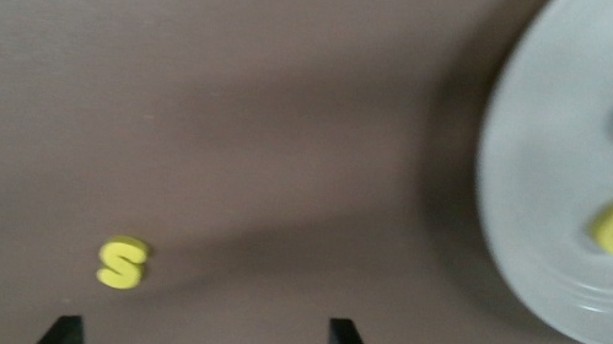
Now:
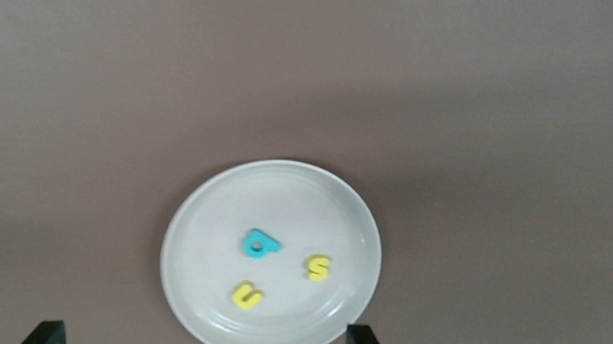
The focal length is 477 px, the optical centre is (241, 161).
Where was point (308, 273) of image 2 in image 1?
out of view
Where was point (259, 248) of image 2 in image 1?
out of view
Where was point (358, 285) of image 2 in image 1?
out of view
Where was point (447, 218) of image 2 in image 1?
out of view
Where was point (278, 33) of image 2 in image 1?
out of view
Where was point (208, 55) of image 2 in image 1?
out of view
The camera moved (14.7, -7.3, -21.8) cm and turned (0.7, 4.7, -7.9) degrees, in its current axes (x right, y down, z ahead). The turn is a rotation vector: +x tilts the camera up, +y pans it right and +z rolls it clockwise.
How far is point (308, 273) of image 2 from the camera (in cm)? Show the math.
Same point in image 1: out of view, so can't triangulate
Depth ≈ 45.0 cm
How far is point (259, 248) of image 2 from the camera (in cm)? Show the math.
Same point in image 1: out of view, so can't triangulate
Depth ≈ 44.4 cm
